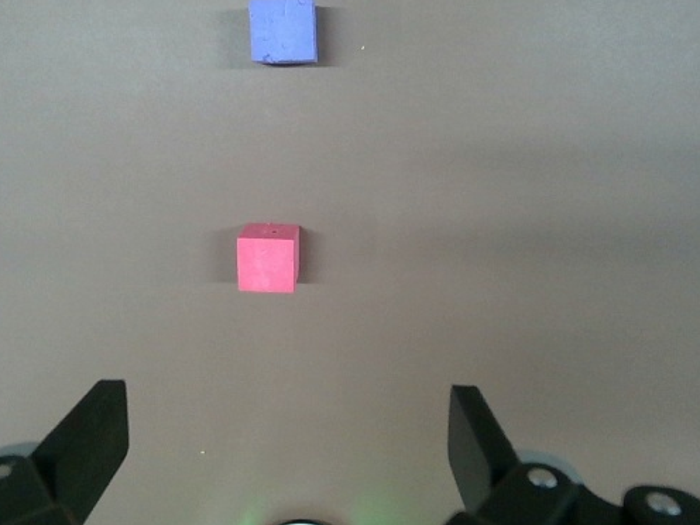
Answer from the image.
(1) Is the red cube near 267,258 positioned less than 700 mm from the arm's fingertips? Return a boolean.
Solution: True
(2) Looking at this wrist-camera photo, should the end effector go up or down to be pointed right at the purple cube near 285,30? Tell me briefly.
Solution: The gripper should go up.
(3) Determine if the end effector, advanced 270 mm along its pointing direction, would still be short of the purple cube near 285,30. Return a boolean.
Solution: True
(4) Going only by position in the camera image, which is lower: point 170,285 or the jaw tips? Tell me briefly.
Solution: In the camera image, the jaw tips appear lower than point 170,285.
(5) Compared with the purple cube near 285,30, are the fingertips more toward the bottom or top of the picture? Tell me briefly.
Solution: The fingertips are closer to the bottom edge than the purple cube near 285,30.
